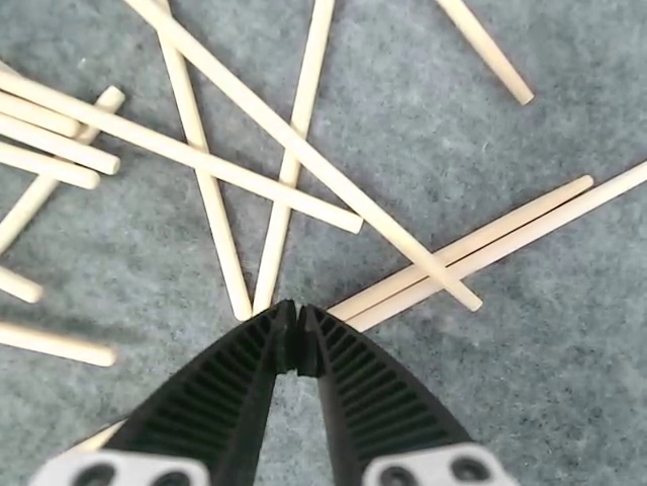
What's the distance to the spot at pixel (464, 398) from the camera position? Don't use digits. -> Six inches
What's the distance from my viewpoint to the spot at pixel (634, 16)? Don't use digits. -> Six inches
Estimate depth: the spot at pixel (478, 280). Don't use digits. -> Six inches
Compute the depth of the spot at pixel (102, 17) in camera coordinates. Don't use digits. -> Six inches
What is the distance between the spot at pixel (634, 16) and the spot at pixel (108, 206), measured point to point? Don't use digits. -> Seven inches
